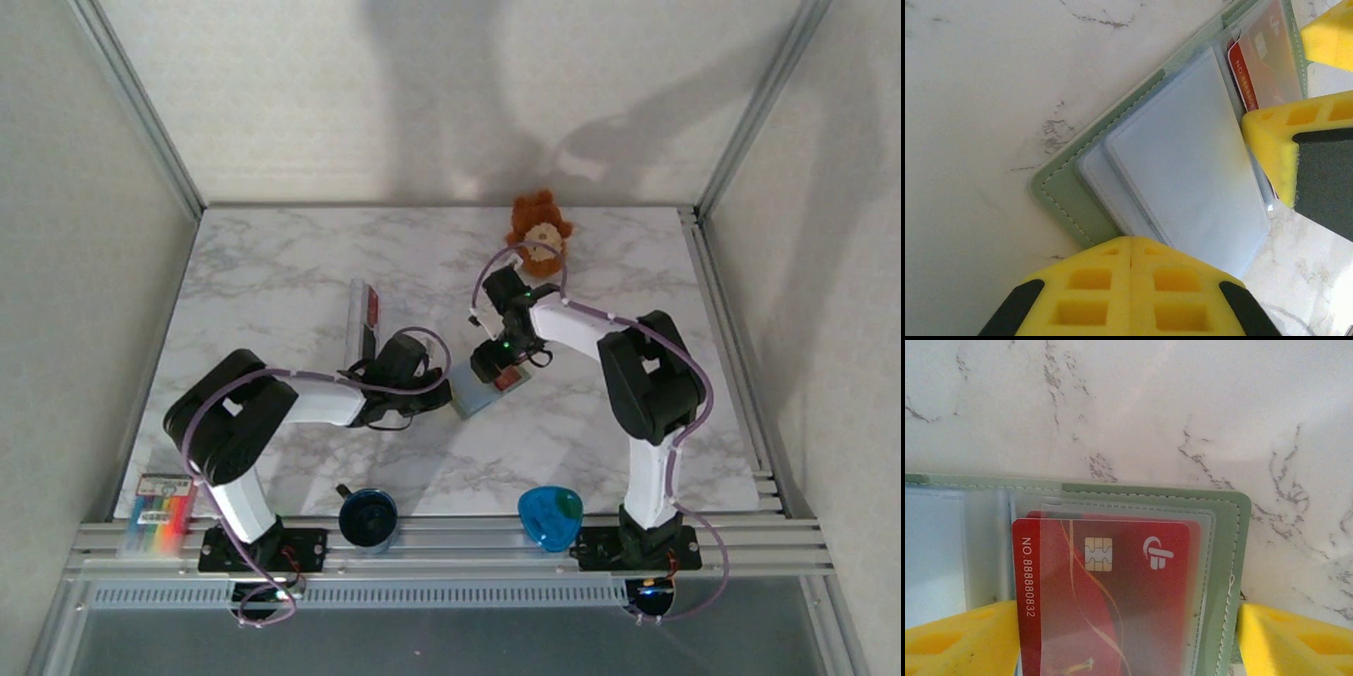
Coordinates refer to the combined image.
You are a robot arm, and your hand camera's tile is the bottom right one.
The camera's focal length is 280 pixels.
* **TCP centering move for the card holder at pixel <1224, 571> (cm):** 3 right, 2 up
